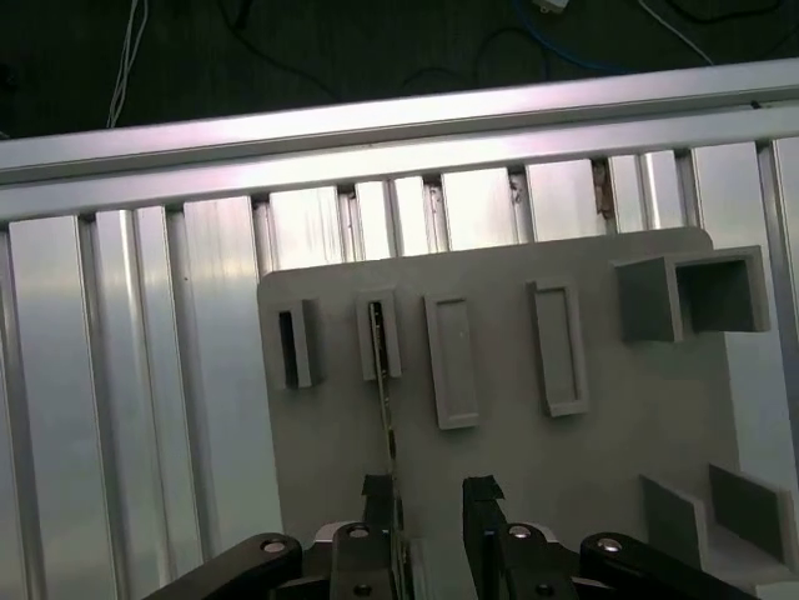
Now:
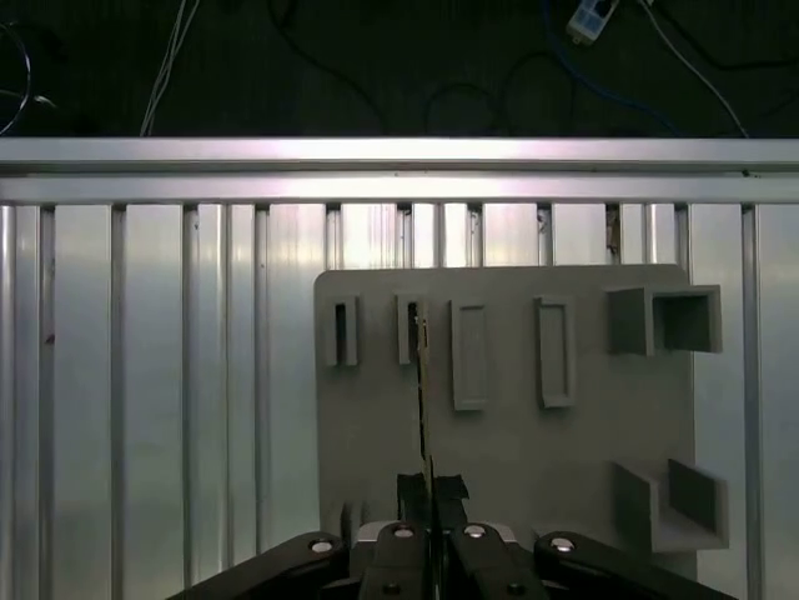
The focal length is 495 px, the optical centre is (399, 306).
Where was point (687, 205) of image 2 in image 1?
[689, 150]
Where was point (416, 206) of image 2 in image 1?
[361, 187]
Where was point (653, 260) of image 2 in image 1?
[656, 224]
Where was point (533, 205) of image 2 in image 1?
[503, 170]
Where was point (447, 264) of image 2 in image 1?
[408, 253]
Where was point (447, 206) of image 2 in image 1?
[399, 183]
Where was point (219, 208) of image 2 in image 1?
[122, 214]
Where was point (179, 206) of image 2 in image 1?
[72, 218]
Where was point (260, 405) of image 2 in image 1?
[197, 448]
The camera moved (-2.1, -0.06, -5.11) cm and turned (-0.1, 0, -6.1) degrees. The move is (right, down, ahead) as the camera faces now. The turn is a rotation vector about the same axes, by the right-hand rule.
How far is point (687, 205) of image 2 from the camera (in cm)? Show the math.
Same point in image 1: (689, 150)
Lens distortion: small
Without the rotation = (689, 150) rotated by (0.1, 0, 6.1) degrees = (704, 181)
Shift in y = 181 - 205 = -24 px
Pixels from centre = 181 - 306 = -125 px
Depth = (focal length × move down - pixels from centre × move ahead) / shift = (495 × (-0.06) - (-125) × (-5.11)) / (-24) = (-29.7 - 638.75) / (-24) = -668.45 / (-24) = 27.9 cm
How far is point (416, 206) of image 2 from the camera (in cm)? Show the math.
Same point in image 1: (361, 187)
Lens distortion: small
Without the rotation = (361, 187) rotated by (0.1, 0, 6.1) degrees = (374, 183)
Shift in x = 374 - 416 = -42 px
Pixels from centre = 374 - 399 = -25 px
Depth = (focal length × move right - pixels from centre × move ahead) / shift = (495 × (-2.1) - (-25) × (-5.11)) / (-42) = (-1039.5 - 127.75) / (-42) = -1167.25 / (-42) = 27.8 cm
